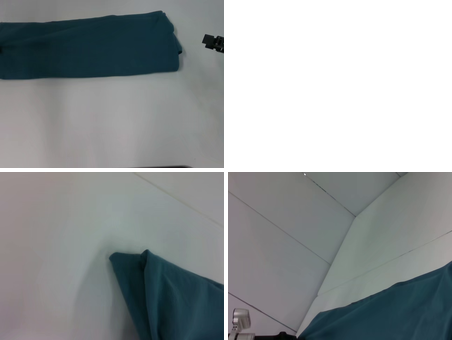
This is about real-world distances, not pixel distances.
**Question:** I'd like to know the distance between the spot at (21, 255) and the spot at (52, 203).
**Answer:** Just about 2.8 inches.

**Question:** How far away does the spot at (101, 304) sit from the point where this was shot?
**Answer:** Somewhere near 8.9 inches.

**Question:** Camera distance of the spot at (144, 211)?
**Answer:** 12.0 inches from the camera.

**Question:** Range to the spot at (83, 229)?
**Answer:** Looks like 9.8 inches.

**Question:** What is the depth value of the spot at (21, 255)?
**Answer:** Somewhere near 8.2 inches.

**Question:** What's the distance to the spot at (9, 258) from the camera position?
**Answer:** Looks like 8.0 inches.

